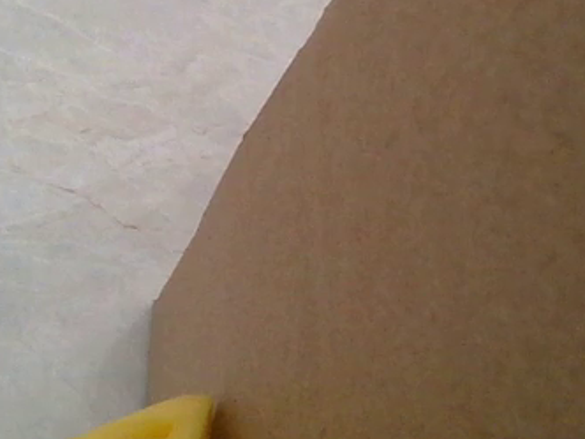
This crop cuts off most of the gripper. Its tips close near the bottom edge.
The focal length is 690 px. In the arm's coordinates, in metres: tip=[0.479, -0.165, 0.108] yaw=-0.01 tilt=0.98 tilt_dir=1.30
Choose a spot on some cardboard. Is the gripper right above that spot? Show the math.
Cardboard: pixel (518, 274)
Where the gripper would land: (309, 433)
Gap right in the picture ≈ -0.004 m
Gap up in the picture ≈ 0.005 m
Picture right, in the arm's axes = (cos(yaw), sin(yaw)) = (cos(-0.01), sin(-0.01)) = (1.000, -0.010)
Picture up, in the arm's axes = (-sin(yaw), cos(yaw)) = (0.010, 1.000)
Move = gap right · picture right + gap up · picture up = -0.004 · (1.000, -0.010) + 0.005 · (0.010, 1.000) = (-0.004, 0.005) m
New position = tip + move = (0.479, -0.165) + (-0.004, 0.005) = (0.475, -0.160) m
Length of the move = √((-0.004)² + 0.005²) = 0.006 m
Lined up (within 0.02 m)? 0.006 < 0.02, so yes
